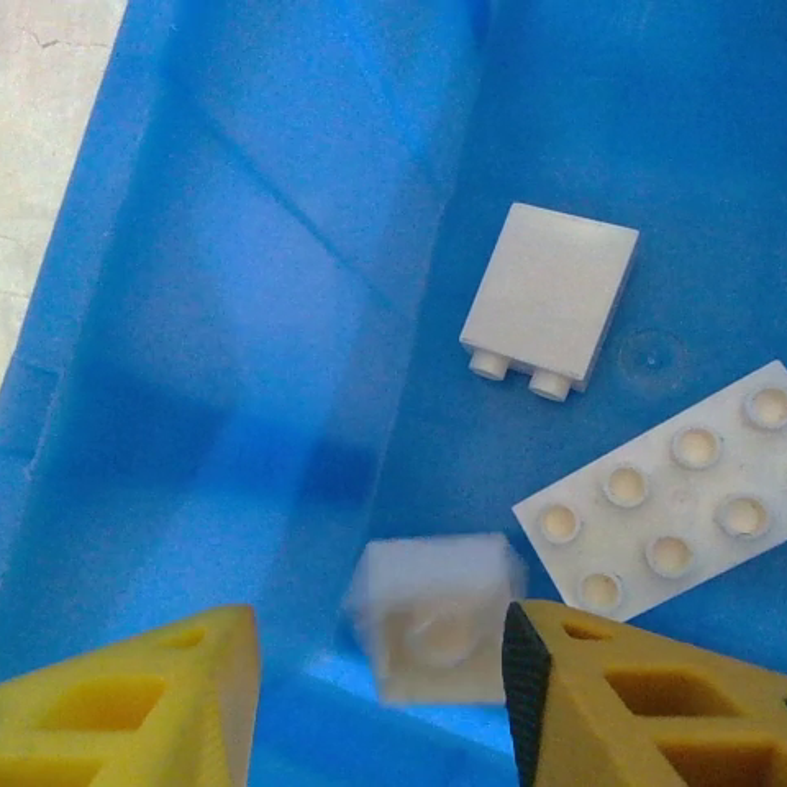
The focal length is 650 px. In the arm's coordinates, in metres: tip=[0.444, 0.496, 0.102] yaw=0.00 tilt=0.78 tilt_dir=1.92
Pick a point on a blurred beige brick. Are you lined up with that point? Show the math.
Blurred beige brick: pixel (432, 623)
Spot straight below the gripper: (449, 616)
Offset right in the image ≈ -0.004 m
Offset up in the image ≈ -0.002 m
Image right, in the arm's axes = (cos(yaw), sin(yaw)) = (cos(0.00), sin(0.00)) = (1.000, 0.000)
Image up, in the arm's axes = (-sin(yaw), cos(yaw)) = (0.000, 1.000)
Move = offset right × image right + offset up × image up = -0.004 × (1.000, 0.000) + (-0.002) × (0.000, 1.000) = (-0.004, -0.002) m
Target = tip + move = (0.444, 0.496) + (-0.004, -0.002) = (0.440, 0.494) m
Length of the move = √((-0.004)² + (-0.002)²) = 0.004 m
Lined up (within 0.02 m)? 0.004 < 0.02, so yes
